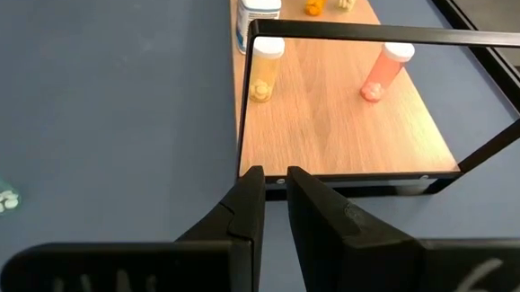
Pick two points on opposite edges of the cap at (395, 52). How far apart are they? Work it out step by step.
Physical span ≈ 2.6 cm
Edge pixels: (384, 52), (414, 52)
Span in the image = 414 − 384 = 30 px
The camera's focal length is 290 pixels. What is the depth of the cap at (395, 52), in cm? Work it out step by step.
Depth = focal length × physical span ÷ span in the image = 290 × 2.6 ÷ 30 = 25.1 cm
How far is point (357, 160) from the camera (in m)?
0.252
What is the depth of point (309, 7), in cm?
37.4
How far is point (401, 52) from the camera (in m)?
0.246
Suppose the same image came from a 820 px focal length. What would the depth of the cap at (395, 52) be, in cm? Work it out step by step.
Depth = focal length × physical span ÷ span in the image = 820 × 2.6 ÷ 30 = 71.1 cm
